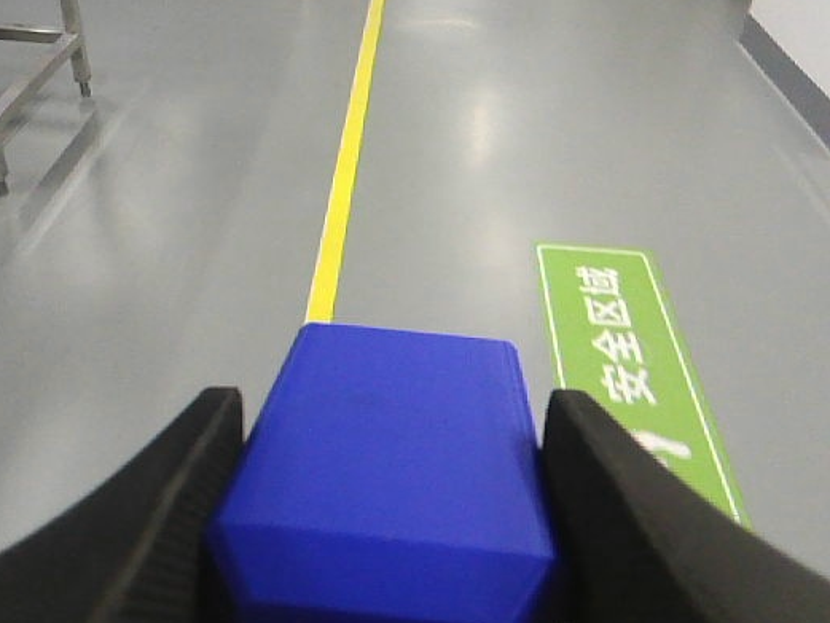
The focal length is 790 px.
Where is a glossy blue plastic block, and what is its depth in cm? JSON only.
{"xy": [378, 529], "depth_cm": 9.6}
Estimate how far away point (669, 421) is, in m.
1.486
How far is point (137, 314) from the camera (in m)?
1.618
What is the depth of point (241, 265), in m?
1.772
